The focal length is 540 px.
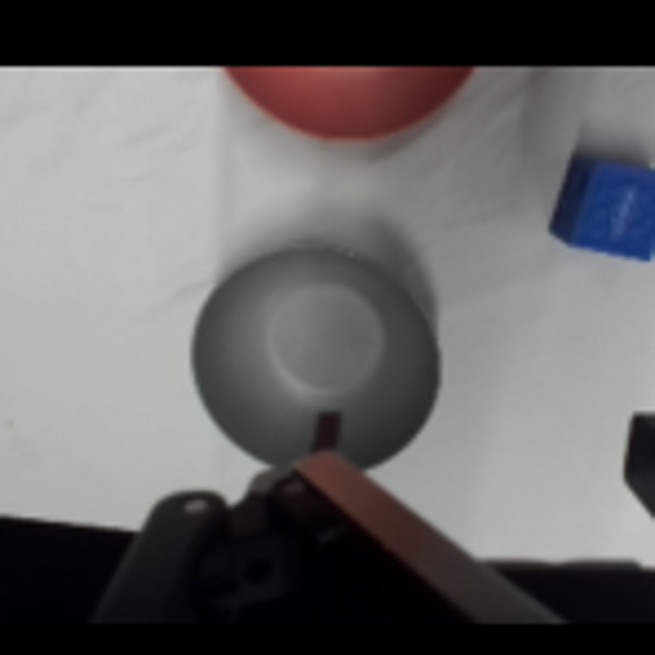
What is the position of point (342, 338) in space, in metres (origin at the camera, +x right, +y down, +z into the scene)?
(0.013, 0.009, 0.420)

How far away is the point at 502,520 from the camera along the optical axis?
0.450 metres

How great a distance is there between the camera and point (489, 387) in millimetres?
417

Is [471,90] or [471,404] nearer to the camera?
[471,90]

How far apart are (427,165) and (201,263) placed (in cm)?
18.2

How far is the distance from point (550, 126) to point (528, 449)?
24.9 cm

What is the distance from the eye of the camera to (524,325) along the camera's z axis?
0.398 meters

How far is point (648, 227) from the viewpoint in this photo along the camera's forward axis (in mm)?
324

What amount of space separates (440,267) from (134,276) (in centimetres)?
23.3

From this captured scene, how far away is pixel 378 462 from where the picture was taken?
385 millimetres

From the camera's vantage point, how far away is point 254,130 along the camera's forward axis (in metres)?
0.384

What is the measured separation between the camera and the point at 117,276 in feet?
1.412

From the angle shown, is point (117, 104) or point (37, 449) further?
point (37, 449)

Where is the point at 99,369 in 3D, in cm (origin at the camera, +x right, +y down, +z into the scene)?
(-18.5, 3.5, 45.7)

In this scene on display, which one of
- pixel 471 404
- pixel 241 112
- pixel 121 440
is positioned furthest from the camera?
pixel 121 440

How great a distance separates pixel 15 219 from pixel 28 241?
0.057 feet

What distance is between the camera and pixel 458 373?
0.416 metres

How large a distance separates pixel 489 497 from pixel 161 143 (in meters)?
0.379

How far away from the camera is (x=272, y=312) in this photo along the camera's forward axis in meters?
0.418

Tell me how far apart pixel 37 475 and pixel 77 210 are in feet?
0.801

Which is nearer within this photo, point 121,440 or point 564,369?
point 564,369

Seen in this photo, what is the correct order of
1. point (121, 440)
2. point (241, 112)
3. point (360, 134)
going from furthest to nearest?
1. point (121, 440)
2. point (241, 112)
3. point (360, 134)

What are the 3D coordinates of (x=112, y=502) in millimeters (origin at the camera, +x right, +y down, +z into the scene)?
(-192, 158, 496)
